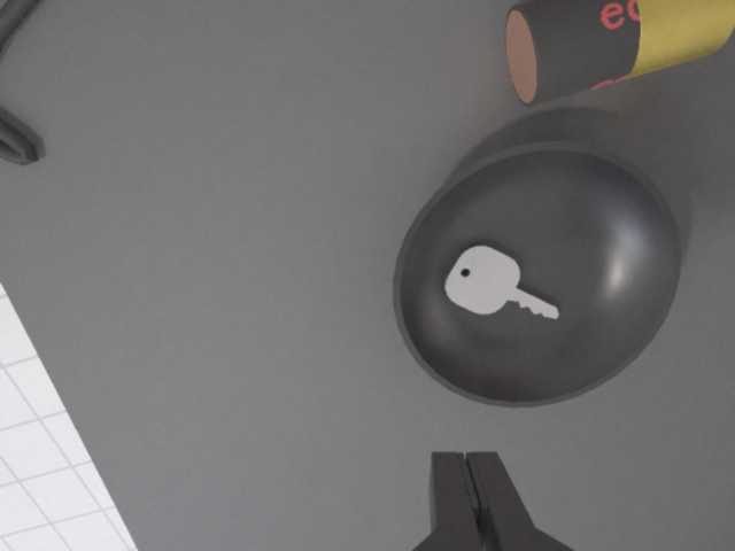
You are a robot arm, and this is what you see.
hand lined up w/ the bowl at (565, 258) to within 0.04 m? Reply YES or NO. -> NO
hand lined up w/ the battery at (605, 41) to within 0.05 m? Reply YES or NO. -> NO
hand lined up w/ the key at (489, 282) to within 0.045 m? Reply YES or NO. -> YES
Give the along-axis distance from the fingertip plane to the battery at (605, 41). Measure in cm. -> Approx. 6.4 cm
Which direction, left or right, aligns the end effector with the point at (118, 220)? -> Left
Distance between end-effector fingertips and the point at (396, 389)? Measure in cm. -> Approx. 10.7 cm
